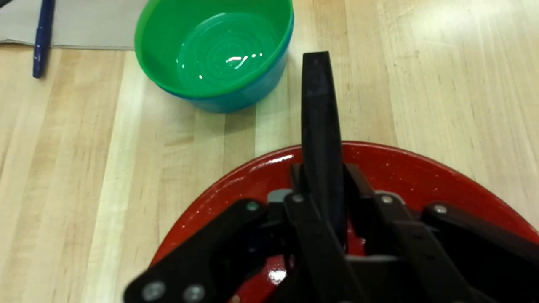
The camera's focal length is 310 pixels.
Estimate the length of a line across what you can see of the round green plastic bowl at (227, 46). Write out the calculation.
Physical size ≈ 11.0 cm
Edges: (136, 56), (285, 56)
Size in pixels = 285 − 136 = 149 px
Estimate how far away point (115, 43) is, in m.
0.309
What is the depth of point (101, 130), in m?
0.281
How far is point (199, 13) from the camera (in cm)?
27.0
